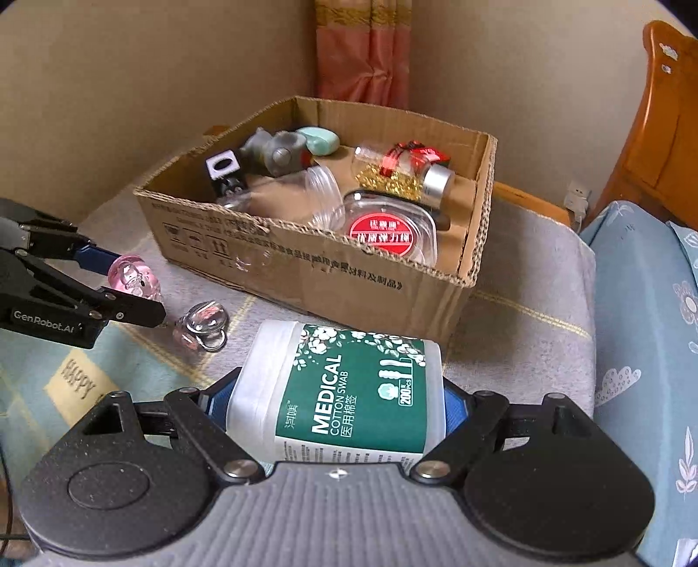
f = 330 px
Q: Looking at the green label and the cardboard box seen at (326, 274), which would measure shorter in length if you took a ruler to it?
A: green label
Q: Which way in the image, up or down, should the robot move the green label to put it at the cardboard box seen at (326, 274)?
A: up
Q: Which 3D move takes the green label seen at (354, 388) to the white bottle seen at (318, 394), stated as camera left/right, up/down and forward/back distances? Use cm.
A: 1.1 to the left, 0.2 down, 0.2 back
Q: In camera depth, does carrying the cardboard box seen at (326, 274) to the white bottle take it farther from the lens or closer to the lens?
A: closer
